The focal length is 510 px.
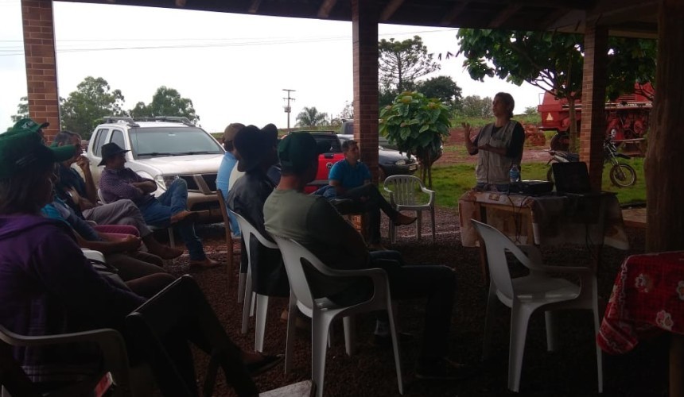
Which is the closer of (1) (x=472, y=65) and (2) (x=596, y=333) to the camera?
(2) (x=596, y=333)

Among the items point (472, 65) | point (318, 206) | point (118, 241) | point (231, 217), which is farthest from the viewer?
point (472, 65)

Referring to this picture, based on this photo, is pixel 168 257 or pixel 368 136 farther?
pixel 368 136

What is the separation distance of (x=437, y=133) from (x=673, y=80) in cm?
852

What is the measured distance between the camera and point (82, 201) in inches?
196

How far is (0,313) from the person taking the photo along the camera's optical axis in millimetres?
1824

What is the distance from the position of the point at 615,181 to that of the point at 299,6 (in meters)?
8.89

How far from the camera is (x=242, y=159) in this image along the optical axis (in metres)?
3.77

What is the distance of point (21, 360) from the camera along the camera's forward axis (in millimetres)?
1863

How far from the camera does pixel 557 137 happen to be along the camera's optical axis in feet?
58.4

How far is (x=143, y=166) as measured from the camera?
22.9 ft

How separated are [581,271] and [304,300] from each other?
1487mm

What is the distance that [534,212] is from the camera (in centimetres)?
396

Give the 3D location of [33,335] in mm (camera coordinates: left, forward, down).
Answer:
(1123, 1852, 499)

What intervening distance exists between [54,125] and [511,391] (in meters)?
5.30

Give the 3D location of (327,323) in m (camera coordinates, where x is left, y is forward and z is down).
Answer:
(0.08, 2.64, 0.65)

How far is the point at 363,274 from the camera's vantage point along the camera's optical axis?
2621mm

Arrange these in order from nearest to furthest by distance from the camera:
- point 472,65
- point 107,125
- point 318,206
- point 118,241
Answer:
1. point 318,206
2. point 118,241
3. point 107,125
4. point 472,65

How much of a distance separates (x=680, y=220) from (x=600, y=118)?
5777 mm

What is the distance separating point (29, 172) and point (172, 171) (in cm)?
497

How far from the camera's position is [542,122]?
1991 centimetres

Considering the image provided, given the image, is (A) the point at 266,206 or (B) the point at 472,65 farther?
(B) the point at 472,65

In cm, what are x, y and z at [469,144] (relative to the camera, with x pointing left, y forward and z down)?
(-123, 491, -52)
